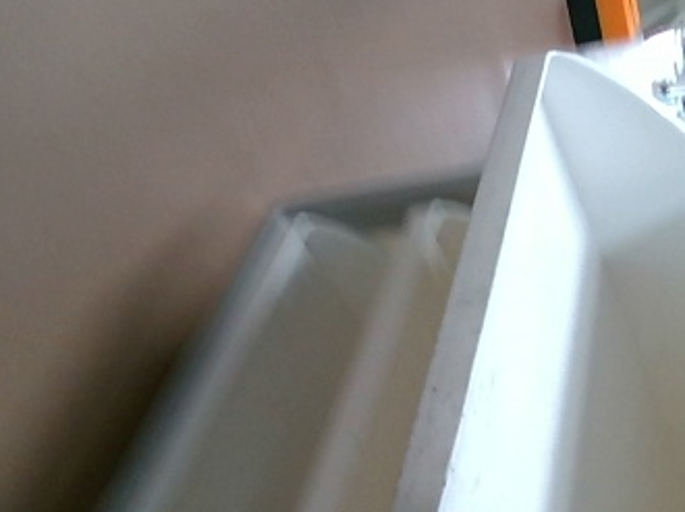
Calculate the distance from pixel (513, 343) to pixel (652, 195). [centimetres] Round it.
8
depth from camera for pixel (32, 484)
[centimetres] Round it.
26
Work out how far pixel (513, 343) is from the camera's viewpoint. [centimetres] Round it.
22
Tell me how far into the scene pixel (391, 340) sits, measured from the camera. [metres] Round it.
0.27
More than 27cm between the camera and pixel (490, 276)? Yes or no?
No
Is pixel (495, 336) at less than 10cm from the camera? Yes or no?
No
